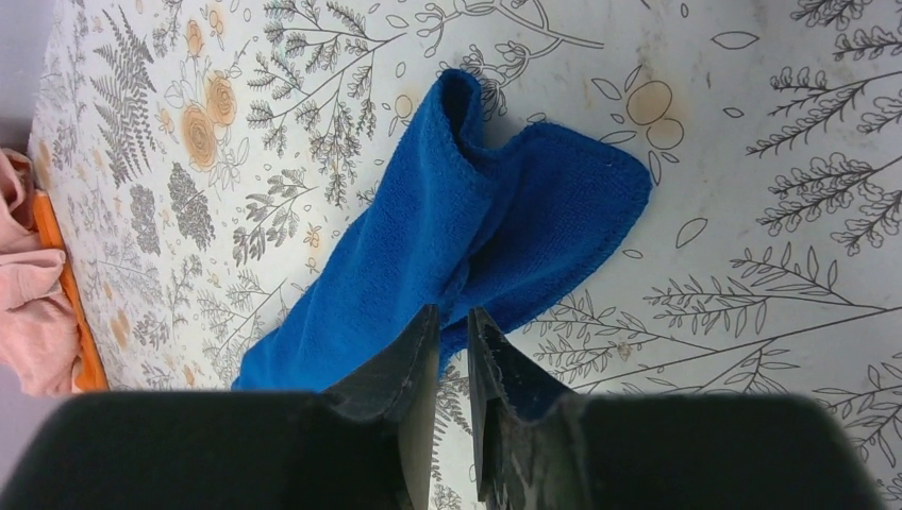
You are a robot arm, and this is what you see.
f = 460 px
Prompt: Robot, how far are your fingertips from the blue towel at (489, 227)?
(A) 0.032 m (B) 0.053 m
Response: (A)

